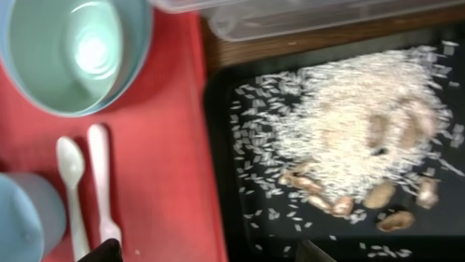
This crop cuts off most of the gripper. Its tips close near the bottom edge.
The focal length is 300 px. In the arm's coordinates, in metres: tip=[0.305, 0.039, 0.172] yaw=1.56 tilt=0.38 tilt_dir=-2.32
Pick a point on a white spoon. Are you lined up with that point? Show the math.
White spoon: pixel (71, 158)
Where the gripper would land: (267, 149)
Error right in the image ≈ -0.206 m
Error up in the image ≈ -0.022 m
Image right, in the arm's axes = (cos(yaw), sin(yaw)) = (cos(1.56), sin(1.56)) = (0.011, 1.000)
Image up, in the arm's axes = (-sin(yaw), cos(yaw)) = (-1.000, 0.011)
Move = error right × image right + error up × image up = -0.206 × (0.011, 1.000) + (-0.022) × (-1.000, 0.011) = (0.020, -0.206) m
Goal = tip + move = (0.305, 0.039) + (0.020, -0.206) = (0.325, -0.167) m
Distance to move = √(0.020² + (-0.206)²) = 0.207 m
Lined up (within 0.02 m)? 0.207 ≥ 0.02, so no
